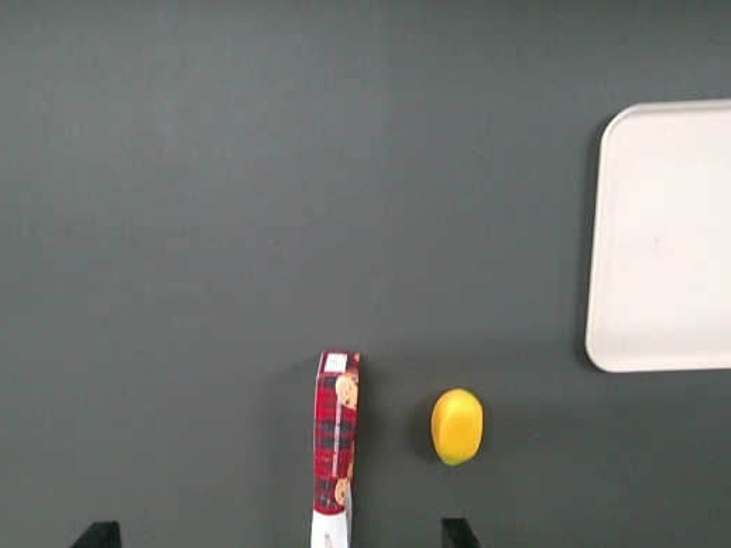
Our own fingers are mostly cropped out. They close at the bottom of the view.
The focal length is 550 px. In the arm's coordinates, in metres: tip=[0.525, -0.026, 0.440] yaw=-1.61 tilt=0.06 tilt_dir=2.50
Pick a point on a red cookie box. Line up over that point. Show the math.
Red cookie box: at (336, 466)
Where the gripper would land: (318, 306)
Gap right in the image ≈ 0.020 m
Gap up in the image ≈ -0.146 m
Image right, in the arm's axes = (cos(yaw), sin(yaw)) = (cos(-1.61), sin(-1.61)) = (-0.039, -0.999)
Image up, in the arm's axes = (-sin(yaw), cos(yaw)) = (0.999, -0.039)
Move = gap right · image right + gap up · image up = 0.020 · (-0.039, -0.999) + (-0.146) · (0.999, -0.039) = (-0.147, -0.014) m
New position = tip + move = (0.525, -0.026) + (-0.147, -0.014) = (0.378, -0.040) m
Distance to move = √((-0.147)² + (-0.014)²) = 0.148 m
Lined up already (within 0.02 m)? 0.148 ≥ 0.02, so no
